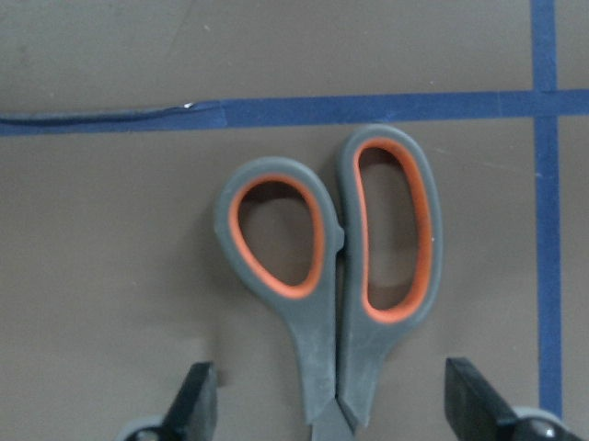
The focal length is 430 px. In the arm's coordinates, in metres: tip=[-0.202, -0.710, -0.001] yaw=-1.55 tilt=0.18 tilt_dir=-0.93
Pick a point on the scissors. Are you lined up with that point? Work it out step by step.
Scissors: pixel (340, 360)
Spot straight below the gripper: (328, 375)
Offset right in the picture ≈ 0.002 m
Offset up in the picture ≈ 0.010 m
Picture right, in the arm's axes = (cos(yaw), sin(yaw)) = (cos(-1.55), sin(-1.55)) = (0.021, -1.000)
Picture up, in the arm's axes = (-sin(yaw), cos(yaw)) = (1.000, 0.021)
Move = offset right × picture right + offset up × picture up = 0.002 × (0.021, -1.000) + 0.010 × (1.000, 0.021) = (0.010, -0.002) m
Goal = tip + move = (-0.202, -0.710) + (0.010, -0.002) = (-0.192, -0.712) m
Distance to move = √(0.010² + (-0.002)²) = 0.010 m
Lined up (within 0.02 m)? 0.010 < 0.02, so yes
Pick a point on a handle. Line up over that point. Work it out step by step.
Handle: pixel (371, 330)
Spot straight below the gripper: (328, 375)
Offset right in the picture ≈ 0.012 m
Offset up in the picture ≈ 0.021 m
Picture right, in the arm's axes = (cos(yaw), sin(yaw)) = (cos(-1.55), sin(-1.55)) = (0.021, -1.000)
Picture up, in the arm's axes = (-sin(yaw), cos(yaw)) = (1.000, 0.021)
Move = offset right × picture right + offset up × picture up = 0.012 × (0.021, -1.000) + 0.021 × (1.000, 0.021) = (0.021, -0.012) m
Goal = tip + move = (-0.202, -0.710) + (0.021, -0.012) = (-0.181, -0.722) m
Distance to move = √(0.021² + (-0.012)²) = 0.024 m
Already lined up (within 0.02 m)? 0.024 ≥ 0.02, so no
